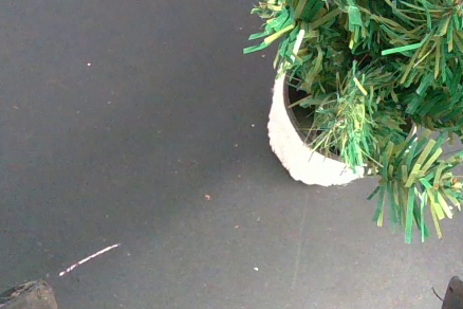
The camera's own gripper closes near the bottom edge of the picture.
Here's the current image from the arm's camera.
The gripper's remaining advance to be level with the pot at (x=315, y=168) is 18.6 centimetres.
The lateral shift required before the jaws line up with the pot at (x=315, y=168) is 4.2 centimetres to the right.
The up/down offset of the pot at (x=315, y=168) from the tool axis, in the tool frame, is 5.8 centimetres down.
